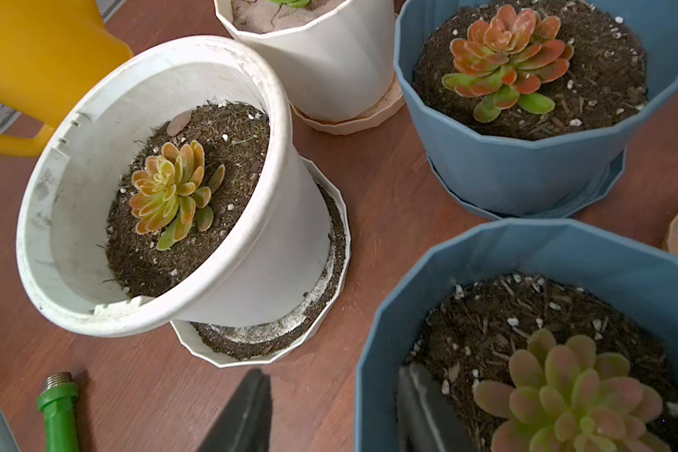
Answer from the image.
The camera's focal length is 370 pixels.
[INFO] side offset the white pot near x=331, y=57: Left: 6 millimetres.
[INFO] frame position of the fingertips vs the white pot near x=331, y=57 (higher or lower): Lower.
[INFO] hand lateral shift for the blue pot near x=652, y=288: Right: 120 millimetres.
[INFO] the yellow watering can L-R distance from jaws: Left: 221 millimetres.
